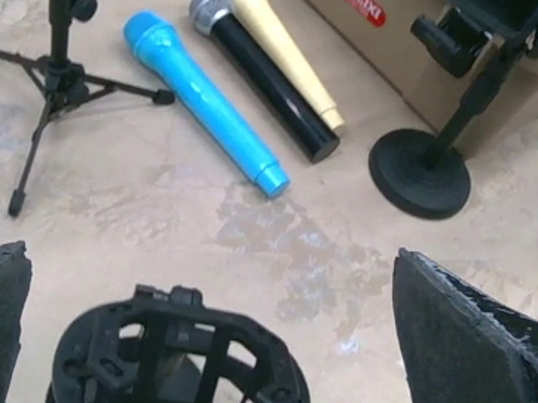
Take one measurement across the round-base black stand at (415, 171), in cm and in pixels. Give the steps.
Physical size ≈ 10.8 cm
Edges: (374, 144), (464, 204)
Size in the image = √((464 − 374)² + (204 − 144)²) = 108 px
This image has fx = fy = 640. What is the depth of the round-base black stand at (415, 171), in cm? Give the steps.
Distance from the camera = focal length × physical size ÷ size in the image = 640 × 10.8 ÷ 108 = 64.0 cm
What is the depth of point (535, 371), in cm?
7.9
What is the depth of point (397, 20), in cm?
68.6
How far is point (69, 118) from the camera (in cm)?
59.9
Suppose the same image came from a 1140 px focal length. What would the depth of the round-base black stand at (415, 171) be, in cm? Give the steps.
Distance from the camera = focal length × physical size ÷ size in the image = 1140 × 10.8 ÷ 108 = 114.0 cm
